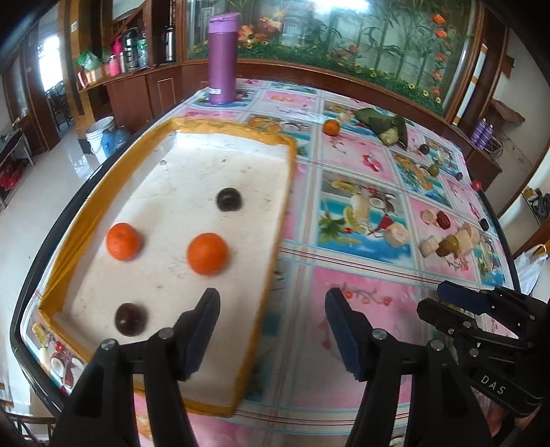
The patterned tablecloth located at (361, 285) vs the purple flask located at (222, 79): is the first one nearer the camera?
Answer: yep
what depth is the tray located at (103, 203) at
Answer: 168 mm
Tell me the distance from the viewpoint to the spot at (328, 187).
Answer: 255 mm
Guess how far the spot at (142, 261) is from the lens.
Answer: 171 mm
Could you estimate how far the spot at (346, 351) is from the camera?
Answer: 75 mm
Where along the depth axis is the spot at (135, 132), counting from the camera?
Answer: 1206 mm
